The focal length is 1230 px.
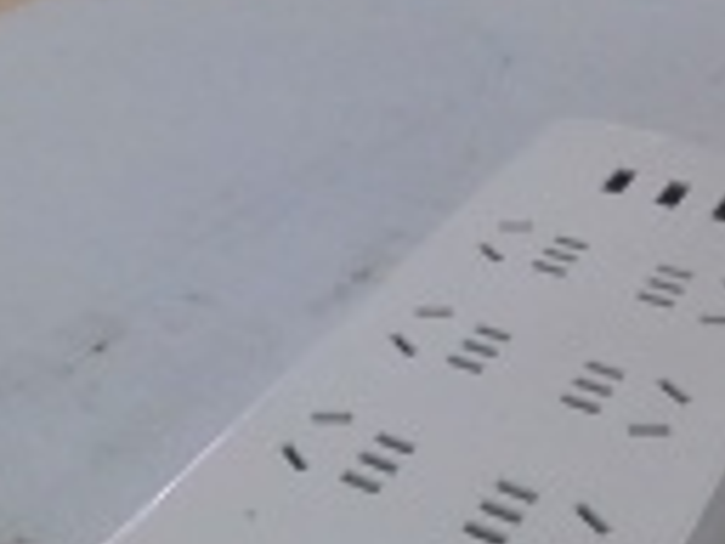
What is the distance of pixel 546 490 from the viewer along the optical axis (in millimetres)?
225

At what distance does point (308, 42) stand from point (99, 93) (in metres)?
0.086

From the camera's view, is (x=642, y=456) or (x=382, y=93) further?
(x=382, y=93)

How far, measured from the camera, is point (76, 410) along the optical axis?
0.290m

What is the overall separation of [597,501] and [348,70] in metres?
0.263

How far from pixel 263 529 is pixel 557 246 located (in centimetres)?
11.3

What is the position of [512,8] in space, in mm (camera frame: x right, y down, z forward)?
(59, -105, 506)

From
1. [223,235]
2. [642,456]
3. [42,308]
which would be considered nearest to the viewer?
[642,456]

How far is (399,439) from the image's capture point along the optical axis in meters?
0.237

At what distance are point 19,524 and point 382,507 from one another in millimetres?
87

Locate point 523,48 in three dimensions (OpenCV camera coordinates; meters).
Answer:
(0.059, -0.084, 0.473)

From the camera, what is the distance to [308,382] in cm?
25.2

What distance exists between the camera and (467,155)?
39.8 cm

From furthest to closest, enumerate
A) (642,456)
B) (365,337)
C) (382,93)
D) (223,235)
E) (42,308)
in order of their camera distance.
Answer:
1. (382,93)
2. (223,235)
3. (42,308)
4. (365,337)
5. (642,456)

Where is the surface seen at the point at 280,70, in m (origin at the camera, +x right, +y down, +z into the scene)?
(-0.031, -0.074, 0.456)

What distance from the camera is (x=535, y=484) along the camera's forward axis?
226 mm

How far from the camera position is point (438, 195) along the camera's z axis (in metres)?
0.377

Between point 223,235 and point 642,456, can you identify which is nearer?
point 642,456

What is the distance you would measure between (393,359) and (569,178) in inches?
3.55

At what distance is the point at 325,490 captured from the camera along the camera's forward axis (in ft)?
0.737

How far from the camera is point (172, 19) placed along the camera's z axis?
501 millimetres

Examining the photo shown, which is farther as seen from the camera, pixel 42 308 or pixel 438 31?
pixel 438 31
